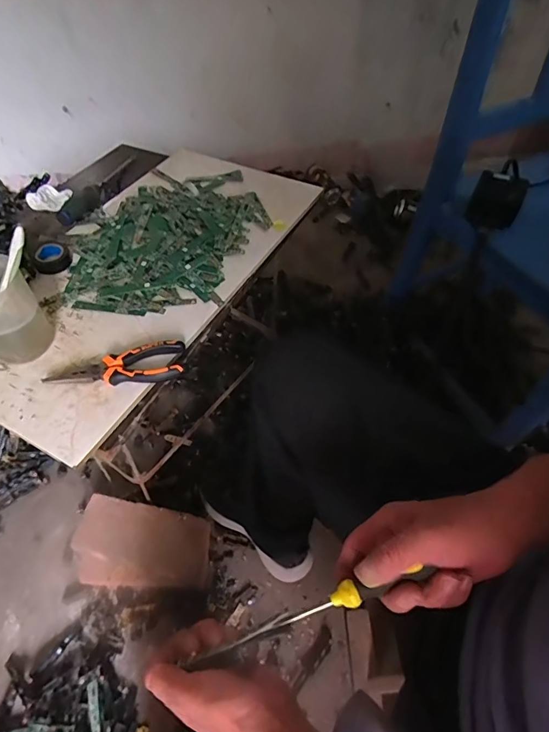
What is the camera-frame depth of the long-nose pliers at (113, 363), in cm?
50.7
